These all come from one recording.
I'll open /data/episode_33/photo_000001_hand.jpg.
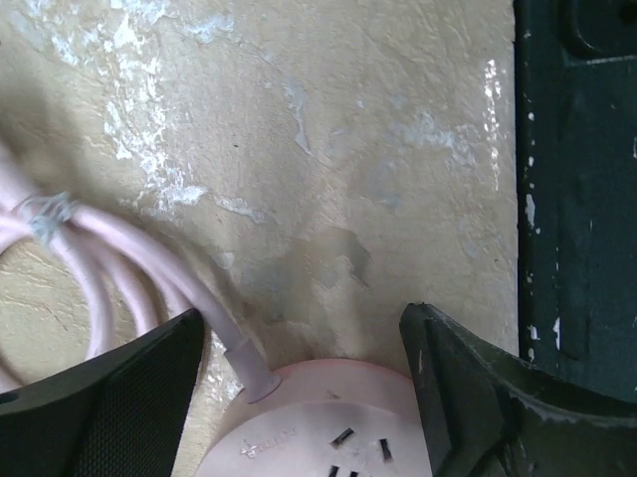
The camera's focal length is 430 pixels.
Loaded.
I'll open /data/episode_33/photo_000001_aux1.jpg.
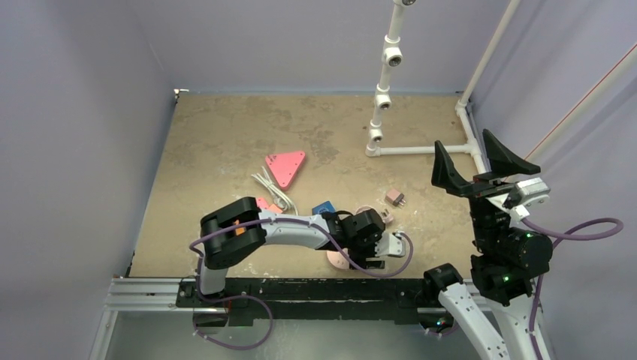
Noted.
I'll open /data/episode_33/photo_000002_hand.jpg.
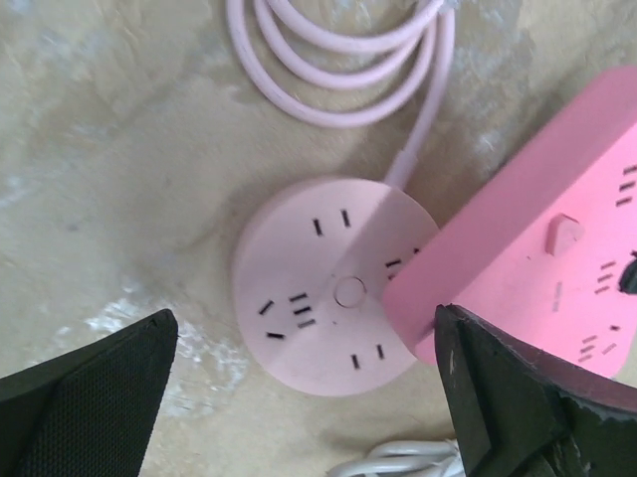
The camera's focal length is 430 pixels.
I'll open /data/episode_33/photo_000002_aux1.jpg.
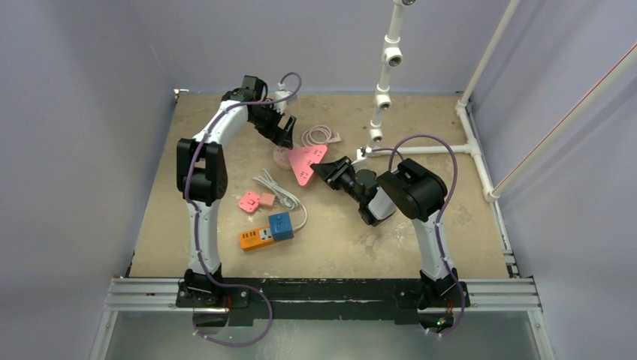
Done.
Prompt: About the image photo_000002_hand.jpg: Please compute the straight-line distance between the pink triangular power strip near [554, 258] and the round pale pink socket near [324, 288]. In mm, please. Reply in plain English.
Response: About 91 mm apart.

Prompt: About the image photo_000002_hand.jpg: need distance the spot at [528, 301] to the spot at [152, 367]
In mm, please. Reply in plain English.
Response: About 134 mm.

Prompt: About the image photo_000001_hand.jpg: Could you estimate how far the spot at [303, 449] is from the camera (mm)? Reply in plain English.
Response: Roughly 126 mm from the viewpoint.

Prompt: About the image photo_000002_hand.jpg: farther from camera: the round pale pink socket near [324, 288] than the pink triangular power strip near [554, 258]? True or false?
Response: true

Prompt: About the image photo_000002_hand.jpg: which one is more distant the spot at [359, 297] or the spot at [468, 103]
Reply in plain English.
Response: My answer is the spot at [468, 103].

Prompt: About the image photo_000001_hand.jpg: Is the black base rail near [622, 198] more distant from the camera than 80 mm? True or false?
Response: true

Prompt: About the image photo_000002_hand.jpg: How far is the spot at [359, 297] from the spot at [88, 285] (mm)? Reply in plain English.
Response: Best guess: 118 mm.

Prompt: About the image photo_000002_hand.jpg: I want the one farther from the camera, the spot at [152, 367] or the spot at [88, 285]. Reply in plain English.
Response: I think the spot at [88, 285].

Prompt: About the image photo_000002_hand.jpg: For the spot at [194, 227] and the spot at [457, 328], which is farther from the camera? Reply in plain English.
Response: My answer is the spot at [194, 227].

